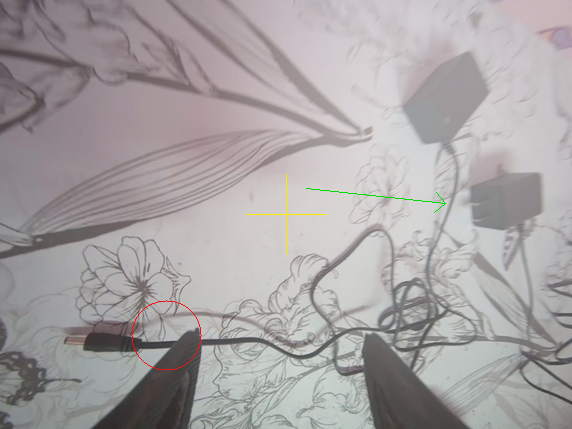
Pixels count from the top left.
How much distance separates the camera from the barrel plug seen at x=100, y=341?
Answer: around 128 mm
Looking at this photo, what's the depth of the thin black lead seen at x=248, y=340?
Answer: around 159 mm
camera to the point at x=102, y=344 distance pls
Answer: around 128 mm
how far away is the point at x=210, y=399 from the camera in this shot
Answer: around 155 mm
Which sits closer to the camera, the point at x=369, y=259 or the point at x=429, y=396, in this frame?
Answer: the point at x=429, y=396
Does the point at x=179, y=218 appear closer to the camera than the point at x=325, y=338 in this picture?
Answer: yes
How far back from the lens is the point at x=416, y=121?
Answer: around 177 mm
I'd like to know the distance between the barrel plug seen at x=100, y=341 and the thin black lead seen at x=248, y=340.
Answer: around 82 mm
